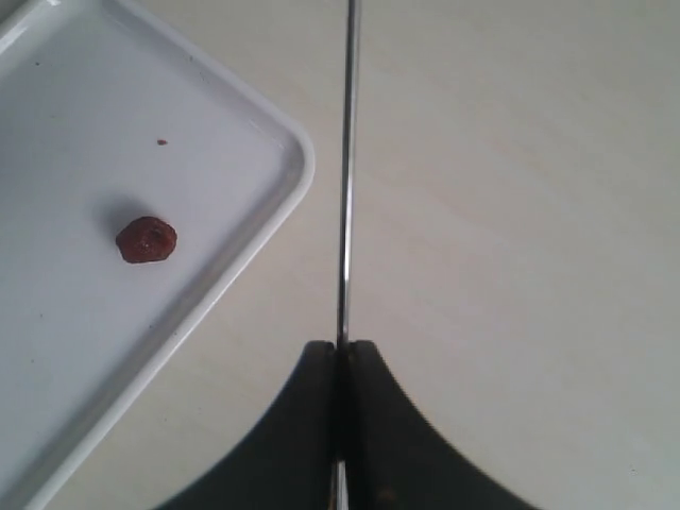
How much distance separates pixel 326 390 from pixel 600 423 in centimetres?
23.3

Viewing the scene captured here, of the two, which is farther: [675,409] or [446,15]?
[446,15]

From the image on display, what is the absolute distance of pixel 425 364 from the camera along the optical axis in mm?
273

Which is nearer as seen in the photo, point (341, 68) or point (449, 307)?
point (449, 307)

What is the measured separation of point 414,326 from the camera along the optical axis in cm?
27.8

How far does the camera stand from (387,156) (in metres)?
0.298

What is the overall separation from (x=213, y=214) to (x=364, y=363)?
0.661 feet

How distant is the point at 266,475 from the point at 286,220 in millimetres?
225

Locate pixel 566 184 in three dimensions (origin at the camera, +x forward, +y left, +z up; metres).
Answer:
(0.298, -0.129, 0.029)

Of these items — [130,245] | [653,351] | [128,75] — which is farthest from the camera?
[128,75]

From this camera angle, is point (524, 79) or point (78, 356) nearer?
point (78, 356)

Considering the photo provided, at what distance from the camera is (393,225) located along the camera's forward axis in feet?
0.950

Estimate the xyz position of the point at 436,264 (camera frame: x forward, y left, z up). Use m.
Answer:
(0.285, -0.053, -0.016)

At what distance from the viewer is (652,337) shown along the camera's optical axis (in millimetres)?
280

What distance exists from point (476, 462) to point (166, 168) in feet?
0.737

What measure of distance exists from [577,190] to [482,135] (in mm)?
61

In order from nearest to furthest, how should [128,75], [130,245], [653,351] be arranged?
1. [130,245]
2. [653,351]
3. [128,75]

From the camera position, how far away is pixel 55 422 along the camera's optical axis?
0.262 m

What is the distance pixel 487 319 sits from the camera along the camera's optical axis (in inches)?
11.01

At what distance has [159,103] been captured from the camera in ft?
0.983

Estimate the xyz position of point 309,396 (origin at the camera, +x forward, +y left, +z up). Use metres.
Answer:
(0.090, 0.005, -0.028)

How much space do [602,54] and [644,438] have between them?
21.7cm

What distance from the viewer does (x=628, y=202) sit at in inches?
11.67
